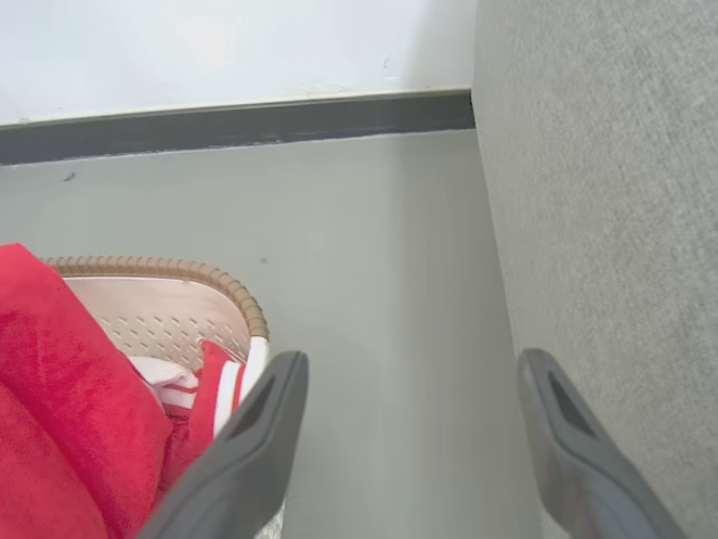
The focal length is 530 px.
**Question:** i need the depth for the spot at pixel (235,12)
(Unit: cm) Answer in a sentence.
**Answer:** The spot at pixel (235,12) appears at a camera distance of 52.3 cm.

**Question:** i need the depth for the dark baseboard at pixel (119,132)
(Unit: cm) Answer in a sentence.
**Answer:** The dark baseboard at pixel (119,132) appears at a camera distance of 62.9 cm.

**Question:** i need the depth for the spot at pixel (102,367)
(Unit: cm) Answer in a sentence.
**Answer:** The spot at pixel (102,367) appears at a camera distance of 28.1 cm.

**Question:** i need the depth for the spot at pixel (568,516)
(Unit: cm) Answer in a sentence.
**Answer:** The spot at pixel (568,516) appears at a camera distance of 7.3 cm.

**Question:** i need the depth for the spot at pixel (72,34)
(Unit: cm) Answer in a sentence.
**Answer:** The spot at pixel (72,34) appears at a camera distance of 55.1 cm.

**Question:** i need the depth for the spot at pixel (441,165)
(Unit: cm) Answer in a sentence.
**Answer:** The spot at pixel (441,165) appears at a camera distance of 56.6 cm.

